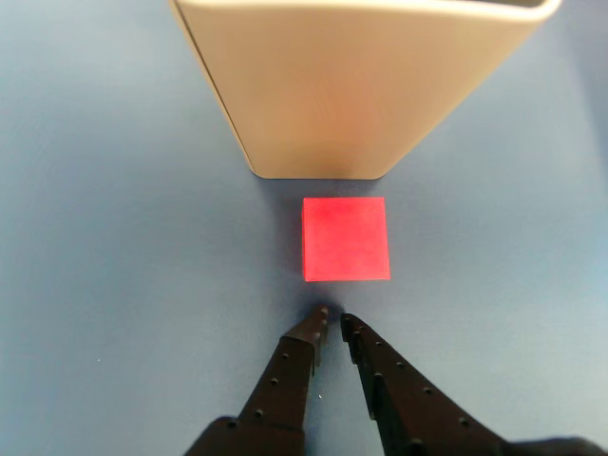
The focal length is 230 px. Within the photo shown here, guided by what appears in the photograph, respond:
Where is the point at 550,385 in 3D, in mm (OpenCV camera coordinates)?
(139, 86, 124)

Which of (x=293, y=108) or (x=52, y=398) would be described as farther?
(x=52, y=398)

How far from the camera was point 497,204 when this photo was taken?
129 mm

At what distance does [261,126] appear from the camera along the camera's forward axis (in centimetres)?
8.6

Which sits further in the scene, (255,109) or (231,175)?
(231,175)

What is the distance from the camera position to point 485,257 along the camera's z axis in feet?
0.42

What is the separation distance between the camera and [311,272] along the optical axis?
0.321ft

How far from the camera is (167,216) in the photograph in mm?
127

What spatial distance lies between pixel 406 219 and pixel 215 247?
10.5 centimetres

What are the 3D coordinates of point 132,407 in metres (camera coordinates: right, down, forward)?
(-0.088, 0.096, 0.124)

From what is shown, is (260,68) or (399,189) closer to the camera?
(260,68)

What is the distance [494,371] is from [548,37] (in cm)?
20.4

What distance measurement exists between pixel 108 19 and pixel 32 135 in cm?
8.4

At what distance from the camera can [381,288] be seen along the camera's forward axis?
128 mm

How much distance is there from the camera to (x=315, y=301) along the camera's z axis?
0.13m

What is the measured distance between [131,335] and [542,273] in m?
0.23

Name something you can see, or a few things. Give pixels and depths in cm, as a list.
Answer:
- tabletop [105, 286]: 12.6 cm
- container [332, 85]: 6.6 cm
- red cube [347, 238]: 10.0 cm

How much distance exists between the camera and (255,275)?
12.7 centimetres
